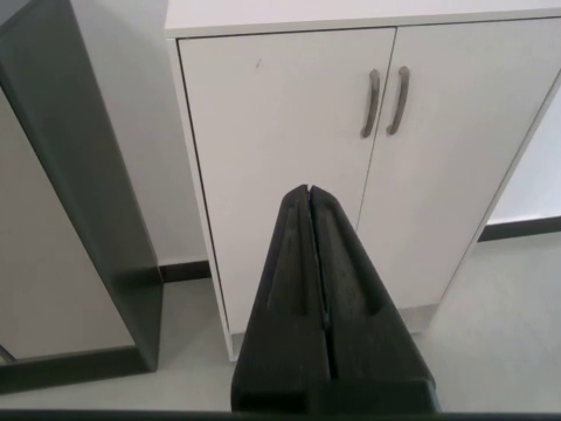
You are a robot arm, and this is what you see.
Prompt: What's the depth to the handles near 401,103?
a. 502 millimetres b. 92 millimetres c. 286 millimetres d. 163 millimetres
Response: a

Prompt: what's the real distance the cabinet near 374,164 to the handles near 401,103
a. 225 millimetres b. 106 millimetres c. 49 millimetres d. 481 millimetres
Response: b

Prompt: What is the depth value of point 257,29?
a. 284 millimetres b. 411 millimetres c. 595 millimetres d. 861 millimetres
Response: b

